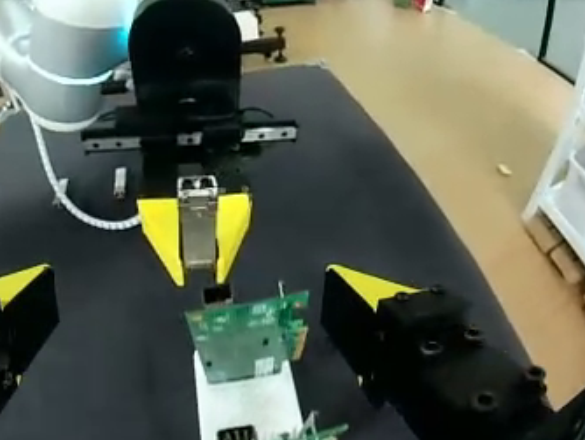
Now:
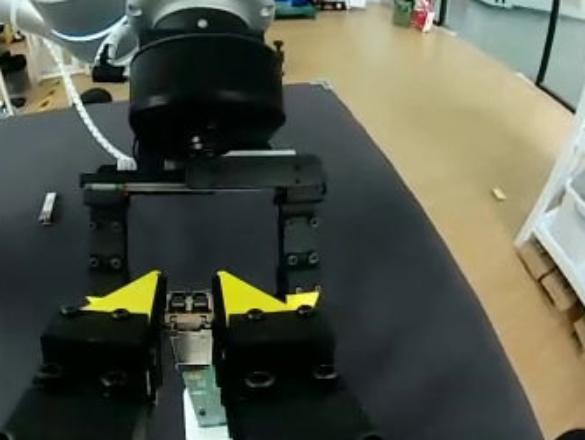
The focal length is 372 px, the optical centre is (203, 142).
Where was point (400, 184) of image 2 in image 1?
[395, 155]
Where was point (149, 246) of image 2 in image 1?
hidden
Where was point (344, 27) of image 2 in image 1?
[344, 10]
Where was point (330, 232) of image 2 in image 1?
[328, 201]
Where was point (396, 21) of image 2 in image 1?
[396, 3]
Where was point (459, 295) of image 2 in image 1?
[456, 257]
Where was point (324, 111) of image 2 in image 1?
[323, 91]
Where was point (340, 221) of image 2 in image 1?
[338, 191]
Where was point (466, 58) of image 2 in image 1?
[468, 37]
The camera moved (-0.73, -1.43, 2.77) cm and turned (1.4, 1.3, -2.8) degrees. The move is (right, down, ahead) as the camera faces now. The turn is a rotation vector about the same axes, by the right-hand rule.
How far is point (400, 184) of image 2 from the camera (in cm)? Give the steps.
Match in image 1: (395, 155)
Lens distortion: too large to triangulate
Depth ≈ 43.7 cm
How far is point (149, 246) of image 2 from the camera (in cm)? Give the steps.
Match in image 1: hidden, so can't triangulate
Depth ≈ 39.9 cm
